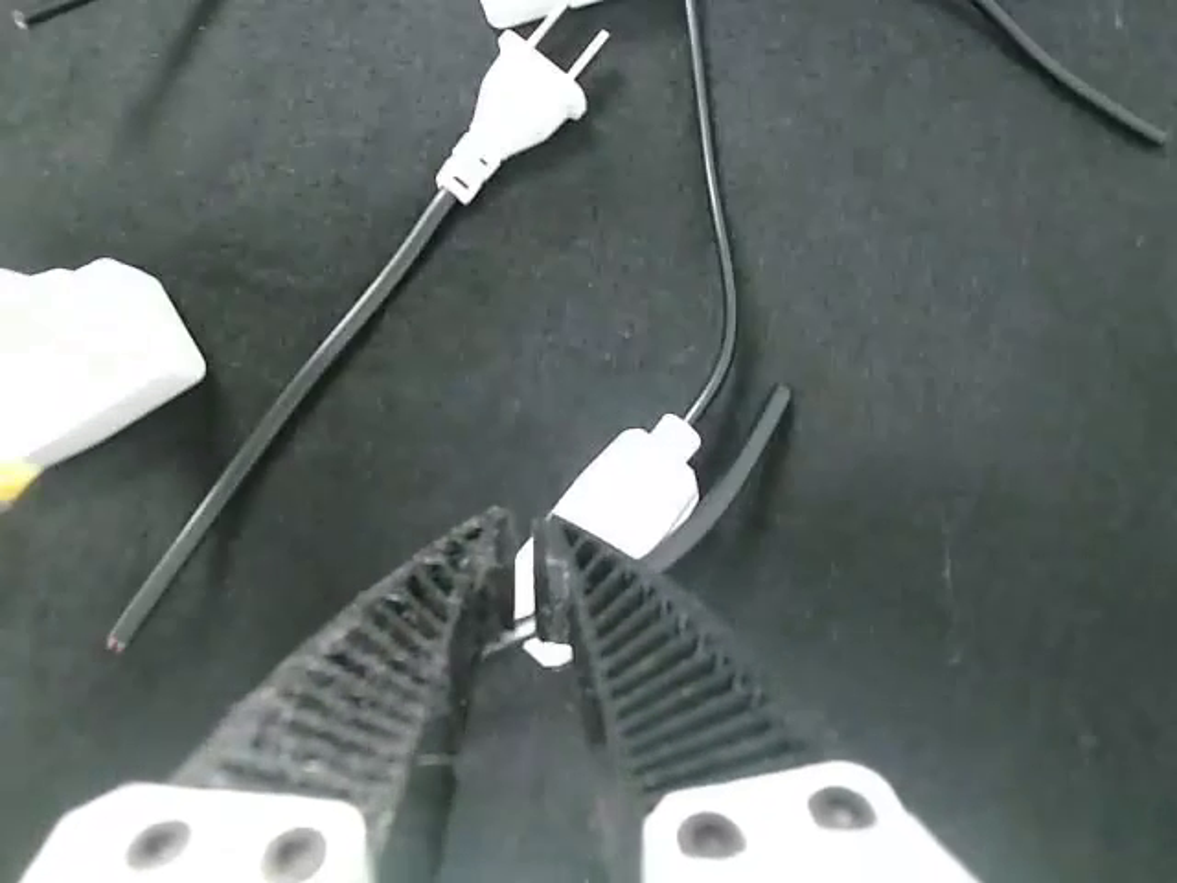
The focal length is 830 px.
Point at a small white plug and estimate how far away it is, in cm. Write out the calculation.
Position in the image: (528, 96)
Endpoints: (481, 87), (561, 124)
Apparent size = √((561 - 481)² + (124 - 87)²) = 88 px
True size ≈ 2.1 cm
Depth = focal length · true size / apparent size = 830 · 2.1 / 88 = 19.8 cm
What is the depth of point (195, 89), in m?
0.21
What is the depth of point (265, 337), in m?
0.20
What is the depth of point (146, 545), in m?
0.20
